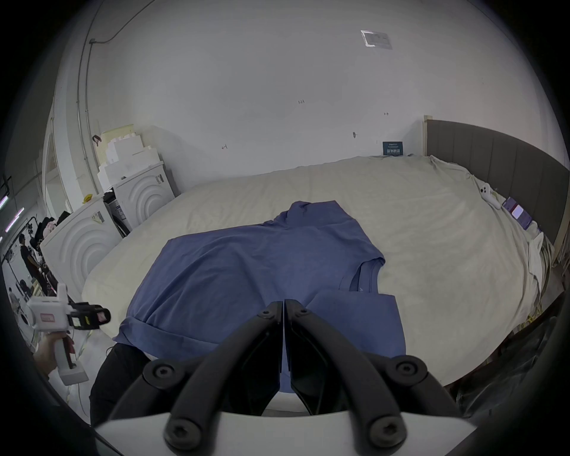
How far away does the spot at column 333, row 136 sit from the point where this was shot?
A) 60 centimetres B) 189 centimetres C) 106 centimetres D) 33 centimetres
C) 106 centimetres
How far away does the spot at column 300, row 288 sit from the point where this was shot?
A) 252 centimetres B) 60 centimetres C) 29 centimetres D) 123 centimetres
C) 29 centimetres
How far away does the spot at column 324, row 162 sit from the point where this was shot?
A) 117 centimetres B) 355 centimetres C) 204 centimetres
A) 117 centimetres
